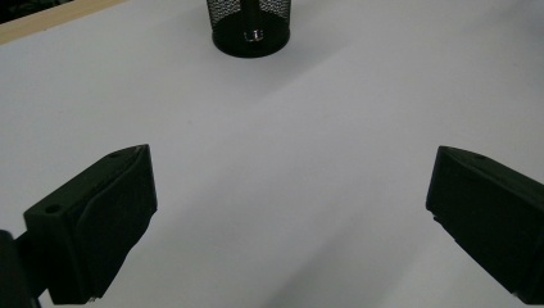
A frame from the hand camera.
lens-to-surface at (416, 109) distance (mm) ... 236
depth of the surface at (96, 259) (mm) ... 64
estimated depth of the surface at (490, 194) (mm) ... 70
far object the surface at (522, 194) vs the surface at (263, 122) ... surface at (263, 122)
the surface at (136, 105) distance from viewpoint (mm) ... 239
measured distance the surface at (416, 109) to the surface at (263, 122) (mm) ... 130
